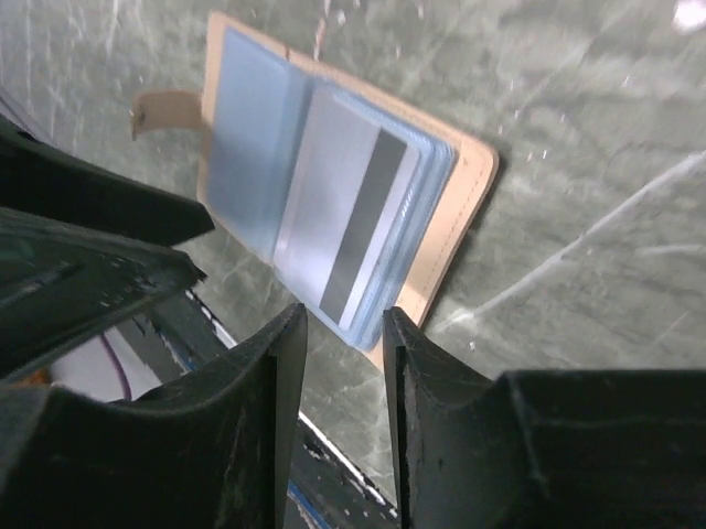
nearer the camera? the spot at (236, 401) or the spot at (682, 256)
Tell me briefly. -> The spot at (236, 401).
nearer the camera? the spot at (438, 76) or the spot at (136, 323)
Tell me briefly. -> The spot at (438, 76).
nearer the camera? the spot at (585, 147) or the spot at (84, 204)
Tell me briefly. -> The spot at (585, 147).
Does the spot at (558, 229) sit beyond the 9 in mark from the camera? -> no
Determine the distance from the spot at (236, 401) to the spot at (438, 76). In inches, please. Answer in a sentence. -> The distance is about 4.8 in.
